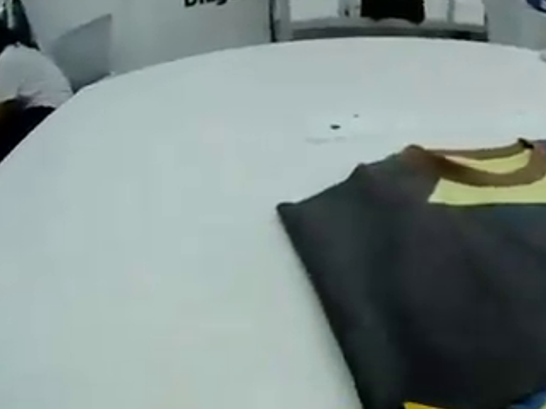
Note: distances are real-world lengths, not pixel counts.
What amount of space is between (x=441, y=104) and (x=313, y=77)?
0.653ft

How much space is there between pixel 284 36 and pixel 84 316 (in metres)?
1.807

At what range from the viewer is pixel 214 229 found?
0.729ft

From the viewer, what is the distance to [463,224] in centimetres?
18.4

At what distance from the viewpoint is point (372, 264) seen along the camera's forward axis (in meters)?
0.168

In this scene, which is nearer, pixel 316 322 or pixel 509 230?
pixel 316 322

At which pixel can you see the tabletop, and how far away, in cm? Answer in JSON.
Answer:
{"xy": [91, 283], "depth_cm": 19.9}

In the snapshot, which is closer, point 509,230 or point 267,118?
point 509,230

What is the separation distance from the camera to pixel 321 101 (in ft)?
1.319

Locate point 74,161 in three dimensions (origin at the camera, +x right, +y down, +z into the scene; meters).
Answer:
(-0.235, -0.056, 0.375)

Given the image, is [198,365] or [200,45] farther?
[200,45]

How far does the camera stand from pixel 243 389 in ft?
0.430

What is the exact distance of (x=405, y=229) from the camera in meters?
0.188

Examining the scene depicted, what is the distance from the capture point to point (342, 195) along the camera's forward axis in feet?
0.739

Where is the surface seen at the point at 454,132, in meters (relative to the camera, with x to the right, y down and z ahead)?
(0.166, -0.073, 0.306)

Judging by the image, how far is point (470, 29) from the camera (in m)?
1.832

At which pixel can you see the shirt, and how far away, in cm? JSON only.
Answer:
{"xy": [502, 290], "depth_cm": 13.9}

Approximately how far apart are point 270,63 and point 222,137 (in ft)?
1.069

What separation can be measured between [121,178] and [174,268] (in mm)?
150
